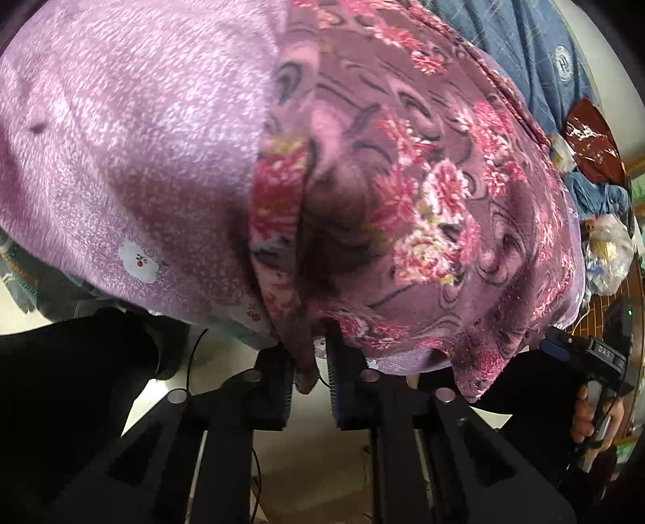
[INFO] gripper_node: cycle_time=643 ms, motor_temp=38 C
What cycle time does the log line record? The log line records a cycle time of 643 ms.
I need to know which is nearer the camera, point [299, 316] or the pale floor near [315, 468]. Point [299, 316].
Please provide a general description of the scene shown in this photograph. A black two-fingered gripper reaches towards a large bundle of fabric, part of it plain lilac and part of it printed with flowers and swirls. Someone in dark clothing is partly visible, and a hand holds a black device at the right. Plastic bags and blue fabric lie in the background above a pale floor.
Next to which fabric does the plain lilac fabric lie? Next to the floral-patterned fabric
Tell me how far into the scene point [343, 240] sits, measured from the camera. Measure in cm. 7 centimeters.
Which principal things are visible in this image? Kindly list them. Lilac fabric, floral fabric, black gripper, blue fabric, plastic bags, a hand, a black handheld device
